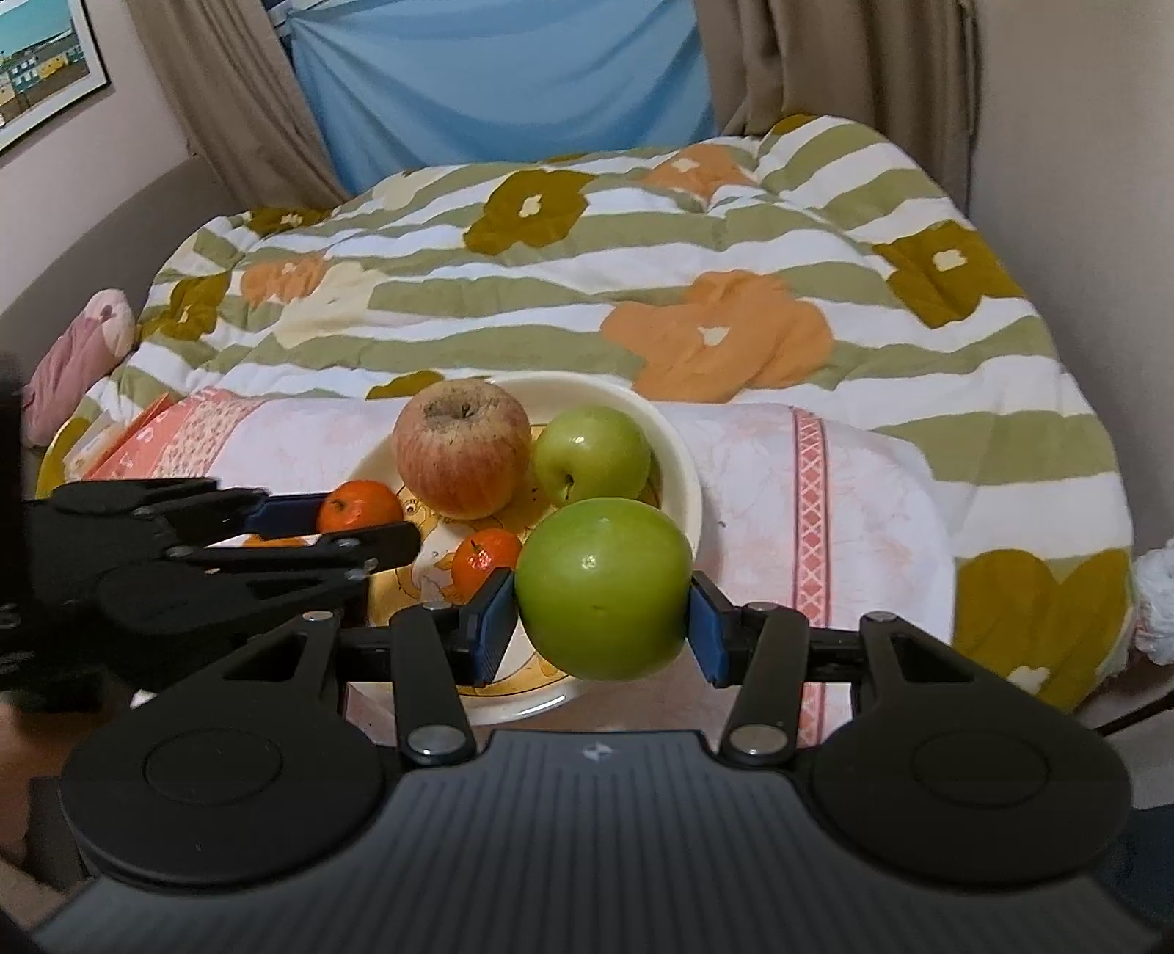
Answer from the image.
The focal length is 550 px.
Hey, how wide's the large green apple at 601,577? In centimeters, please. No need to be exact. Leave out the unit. 4
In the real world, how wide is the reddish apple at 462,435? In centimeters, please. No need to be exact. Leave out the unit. 7
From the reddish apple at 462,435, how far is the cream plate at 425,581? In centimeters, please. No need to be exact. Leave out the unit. 8
